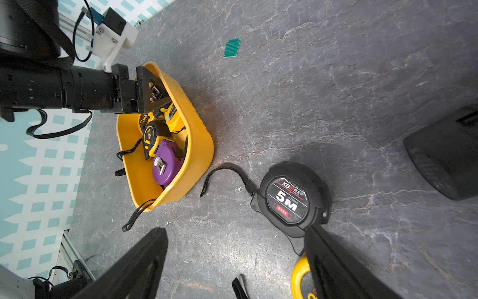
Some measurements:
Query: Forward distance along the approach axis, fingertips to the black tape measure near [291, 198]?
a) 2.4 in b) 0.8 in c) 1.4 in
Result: a
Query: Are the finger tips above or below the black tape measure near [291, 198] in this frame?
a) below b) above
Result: a
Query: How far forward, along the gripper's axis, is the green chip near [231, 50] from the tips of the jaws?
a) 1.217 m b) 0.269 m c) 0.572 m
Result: b
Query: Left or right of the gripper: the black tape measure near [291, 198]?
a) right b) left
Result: a
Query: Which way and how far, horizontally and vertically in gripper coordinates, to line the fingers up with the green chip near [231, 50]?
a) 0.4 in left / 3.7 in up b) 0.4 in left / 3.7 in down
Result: a
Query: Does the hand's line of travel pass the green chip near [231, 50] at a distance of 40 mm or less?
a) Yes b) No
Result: b
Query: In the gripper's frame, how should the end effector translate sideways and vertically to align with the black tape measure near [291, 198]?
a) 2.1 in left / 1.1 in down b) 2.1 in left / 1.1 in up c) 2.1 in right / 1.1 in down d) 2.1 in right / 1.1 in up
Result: c
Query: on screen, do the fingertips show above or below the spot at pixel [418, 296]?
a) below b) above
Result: b
